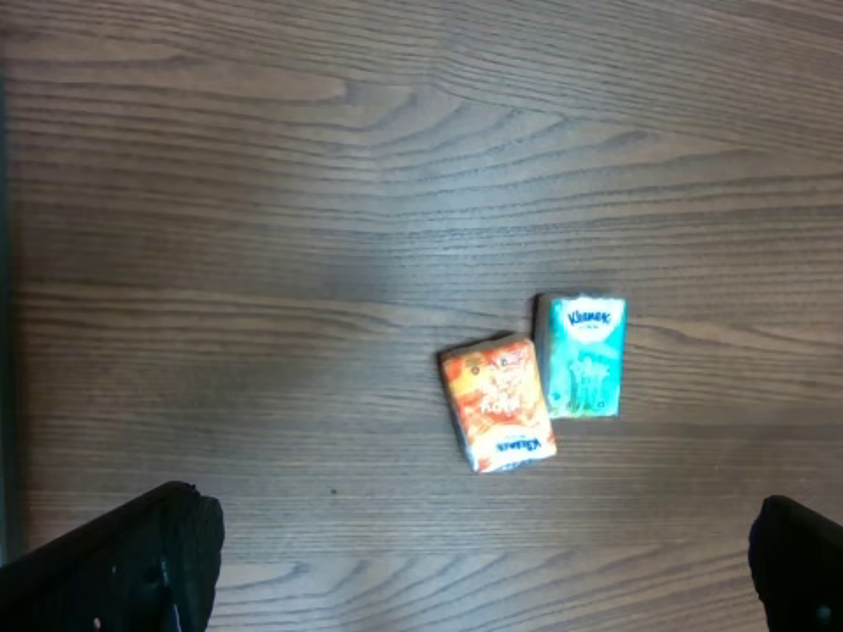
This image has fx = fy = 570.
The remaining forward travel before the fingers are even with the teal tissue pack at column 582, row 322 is 23 centimeters.
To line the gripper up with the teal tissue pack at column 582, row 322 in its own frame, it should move 6 centimeters to the right and 8 centimeters down.
